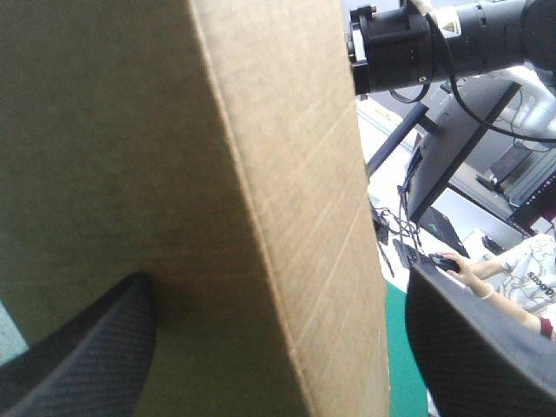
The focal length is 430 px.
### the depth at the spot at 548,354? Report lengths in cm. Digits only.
7.4

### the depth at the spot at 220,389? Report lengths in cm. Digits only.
12.8

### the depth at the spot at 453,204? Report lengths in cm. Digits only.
208.5

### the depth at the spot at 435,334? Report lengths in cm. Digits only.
10.0

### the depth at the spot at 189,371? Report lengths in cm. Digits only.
12.9

